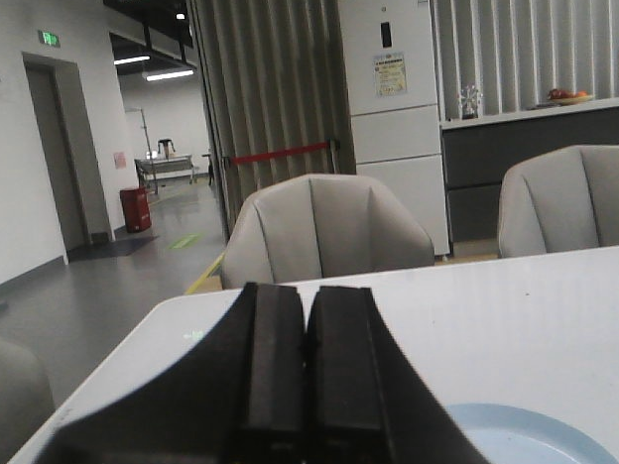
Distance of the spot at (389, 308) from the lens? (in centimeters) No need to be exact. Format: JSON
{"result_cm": 75}

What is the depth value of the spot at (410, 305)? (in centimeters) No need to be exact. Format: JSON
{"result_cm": 74}

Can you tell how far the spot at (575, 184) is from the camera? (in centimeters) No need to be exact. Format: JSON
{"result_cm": 108}

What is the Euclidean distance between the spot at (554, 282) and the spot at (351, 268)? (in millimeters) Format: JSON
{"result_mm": 498}

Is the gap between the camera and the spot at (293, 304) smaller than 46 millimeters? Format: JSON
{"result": false}

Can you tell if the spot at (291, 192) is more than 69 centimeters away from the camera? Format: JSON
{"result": true}

